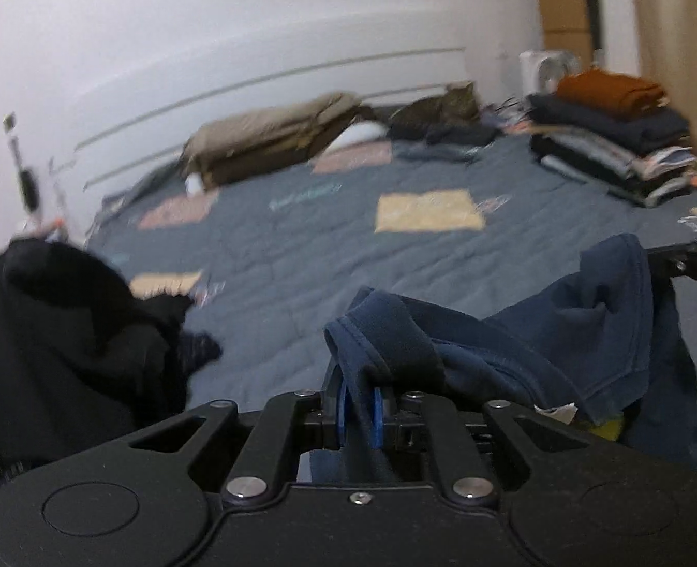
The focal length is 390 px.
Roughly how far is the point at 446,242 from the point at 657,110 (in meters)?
0.58

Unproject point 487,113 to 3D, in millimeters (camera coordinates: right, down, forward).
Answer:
(542, -670, 1370)

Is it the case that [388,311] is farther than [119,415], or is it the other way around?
[119,415]

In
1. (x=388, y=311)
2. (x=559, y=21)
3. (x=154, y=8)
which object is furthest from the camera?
(x=559, y=21)

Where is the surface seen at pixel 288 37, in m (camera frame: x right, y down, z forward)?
(-0.243, -0.971, 1.315)

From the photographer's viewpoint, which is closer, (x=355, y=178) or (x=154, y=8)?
(x=355, y=178)

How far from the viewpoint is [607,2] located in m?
1.15

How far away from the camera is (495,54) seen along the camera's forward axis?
1587mm

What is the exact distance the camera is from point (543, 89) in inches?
55.56

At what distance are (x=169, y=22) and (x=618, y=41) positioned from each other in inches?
76.93

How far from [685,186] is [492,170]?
0.48 metres

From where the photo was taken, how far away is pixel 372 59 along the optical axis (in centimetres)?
143.3

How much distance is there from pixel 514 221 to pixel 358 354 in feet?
1.98

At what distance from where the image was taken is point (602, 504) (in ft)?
0.16

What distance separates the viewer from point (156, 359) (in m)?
0.37

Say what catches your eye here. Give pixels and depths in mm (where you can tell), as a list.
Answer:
- bed [299,251]: 672 mm
- navy shirt [558,334]

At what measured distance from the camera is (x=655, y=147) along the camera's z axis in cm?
54.4

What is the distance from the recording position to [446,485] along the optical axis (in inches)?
2.42
